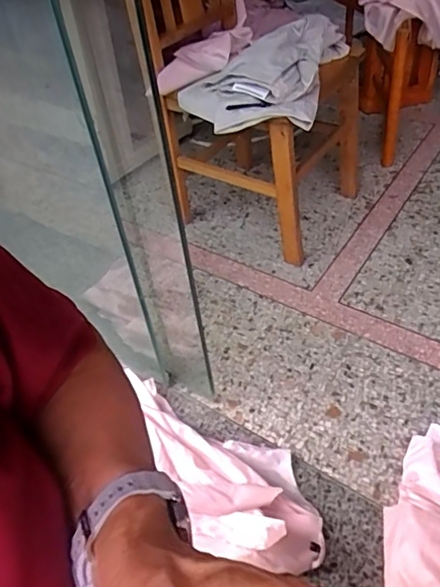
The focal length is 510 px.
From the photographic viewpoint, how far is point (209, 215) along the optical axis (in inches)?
54.34

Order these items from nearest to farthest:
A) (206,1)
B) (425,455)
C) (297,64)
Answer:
(425,455) → (297,64) → (206,1)

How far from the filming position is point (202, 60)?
107.3 centimetres

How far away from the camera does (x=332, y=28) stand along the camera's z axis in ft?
3.524

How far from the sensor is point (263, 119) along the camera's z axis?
0.929 metres

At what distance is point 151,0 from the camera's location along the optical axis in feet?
3.422

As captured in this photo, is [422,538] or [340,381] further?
[340,381]

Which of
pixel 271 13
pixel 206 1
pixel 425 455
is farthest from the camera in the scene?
pixel 271 13

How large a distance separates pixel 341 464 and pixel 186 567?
720 mm

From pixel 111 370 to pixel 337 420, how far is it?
0.669 meters

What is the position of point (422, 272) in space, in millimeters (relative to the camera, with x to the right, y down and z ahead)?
(464, -50, 1153)

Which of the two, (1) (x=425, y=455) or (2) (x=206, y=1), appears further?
(2) (x=206, y=1)

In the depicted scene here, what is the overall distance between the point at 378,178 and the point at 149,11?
0.755 meters

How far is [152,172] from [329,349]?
751 millimetres

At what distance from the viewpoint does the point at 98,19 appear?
1310 millimetres

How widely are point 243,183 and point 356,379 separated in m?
0.483

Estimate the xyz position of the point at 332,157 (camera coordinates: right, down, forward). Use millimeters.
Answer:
(334, -405, 1472)

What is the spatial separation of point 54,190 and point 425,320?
1108 millimetres

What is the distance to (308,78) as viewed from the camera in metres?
0.951

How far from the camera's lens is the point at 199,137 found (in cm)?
163.1

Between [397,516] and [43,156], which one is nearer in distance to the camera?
[397,516]

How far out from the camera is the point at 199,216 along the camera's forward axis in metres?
1.377

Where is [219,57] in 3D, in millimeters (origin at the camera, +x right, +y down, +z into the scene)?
(-3, -517, 1065)
